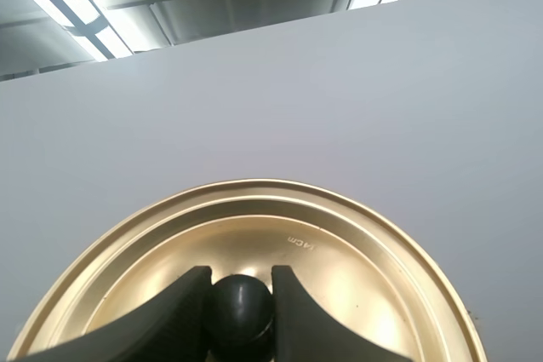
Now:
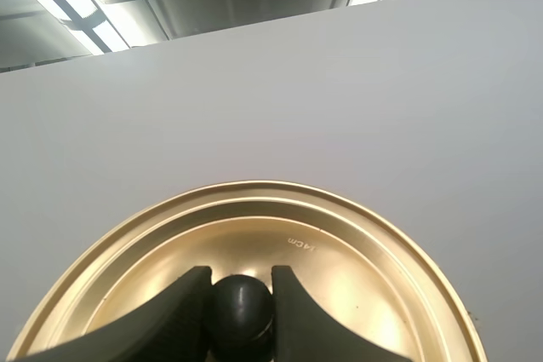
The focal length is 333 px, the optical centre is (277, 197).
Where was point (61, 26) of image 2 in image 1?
[64, 33]
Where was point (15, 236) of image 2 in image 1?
[20, 242]
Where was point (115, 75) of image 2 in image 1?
[118, 81]
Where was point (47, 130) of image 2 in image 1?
[51, 136]
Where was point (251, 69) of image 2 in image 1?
[253, 73]
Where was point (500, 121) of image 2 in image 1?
[504, 122]
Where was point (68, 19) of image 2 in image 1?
[71, 25]
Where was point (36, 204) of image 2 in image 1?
[40, 211]
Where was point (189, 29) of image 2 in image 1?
[190, 33]
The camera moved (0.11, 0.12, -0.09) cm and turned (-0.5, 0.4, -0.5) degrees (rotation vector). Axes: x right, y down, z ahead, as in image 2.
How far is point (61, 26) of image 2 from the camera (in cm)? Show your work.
Same point in image 1: (64, 33)
Lens distortion: small
Corrected for the turn = (64, 33) rotated by (0.5, -0.4, 0.5) degrees = (61, 27)
Disparity in y = 27 - 26 = 1 px, too small to triangulate
Depth ≈ 182.9 cm
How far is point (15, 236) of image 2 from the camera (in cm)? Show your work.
Same point in image 1: (20, 242)
Lens distortion: small
Corrected for the turn = (20, 242) rotated by (0.5, -0.4, 0.5) degrees = (16, 237)
Disparity in x = 16 - 15 = 1 px, too small to triangulate
Depth ≈ 25.9 cm
